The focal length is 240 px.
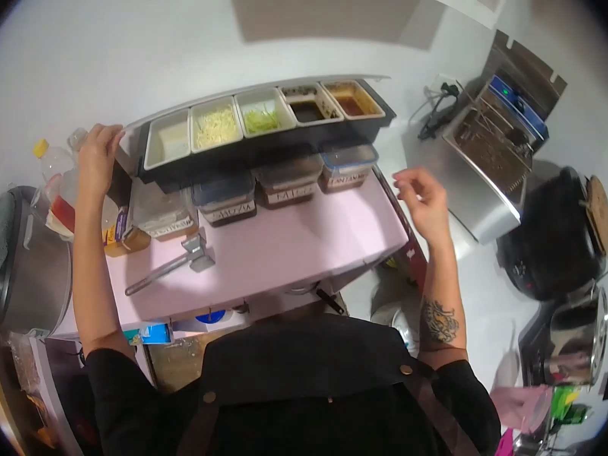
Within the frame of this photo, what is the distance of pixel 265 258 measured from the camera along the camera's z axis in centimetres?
47.5

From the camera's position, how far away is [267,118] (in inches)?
16.97

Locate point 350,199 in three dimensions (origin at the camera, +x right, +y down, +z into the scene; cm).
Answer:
(10.9, -6.7, 54.8)

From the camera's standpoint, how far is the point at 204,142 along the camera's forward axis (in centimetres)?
36.9

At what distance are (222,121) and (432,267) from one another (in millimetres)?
440

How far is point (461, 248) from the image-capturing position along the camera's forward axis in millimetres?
523

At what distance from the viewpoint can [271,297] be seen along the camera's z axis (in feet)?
3.633

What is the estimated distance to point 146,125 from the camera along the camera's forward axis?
0.347 m

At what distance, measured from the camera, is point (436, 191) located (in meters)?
0.268

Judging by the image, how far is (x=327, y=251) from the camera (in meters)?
0.492

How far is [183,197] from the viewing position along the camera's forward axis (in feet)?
1.311

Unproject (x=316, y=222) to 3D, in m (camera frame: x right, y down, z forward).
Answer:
(0.028, -0.011, 0.519)

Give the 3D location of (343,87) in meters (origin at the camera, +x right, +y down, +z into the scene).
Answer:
(0.088, -0.313, 0.450)
